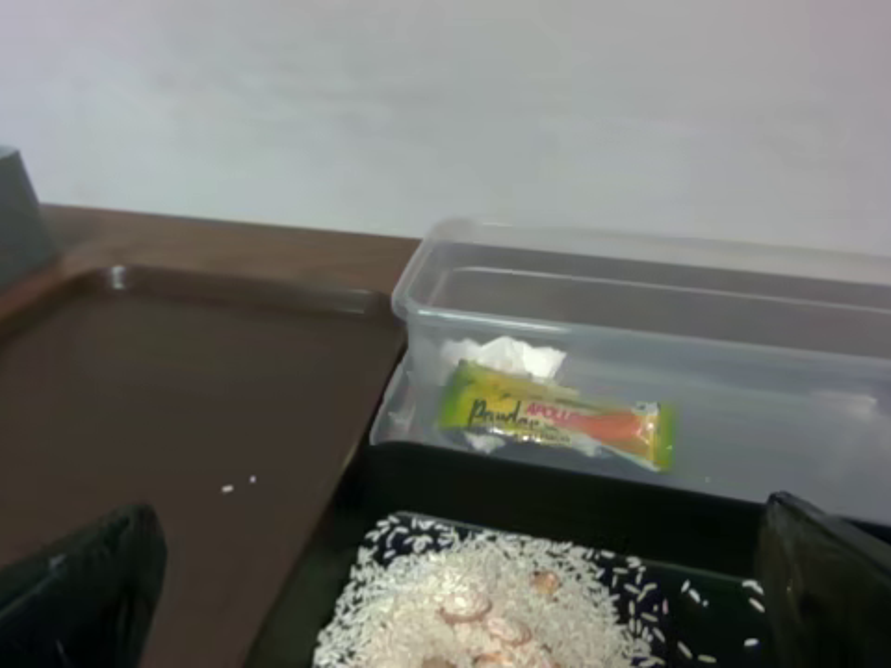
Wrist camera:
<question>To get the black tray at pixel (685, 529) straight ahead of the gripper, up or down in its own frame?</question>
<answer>Down</answer>
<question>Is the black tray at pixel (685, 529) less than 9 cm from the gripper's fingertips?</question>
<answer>Nope</answer>
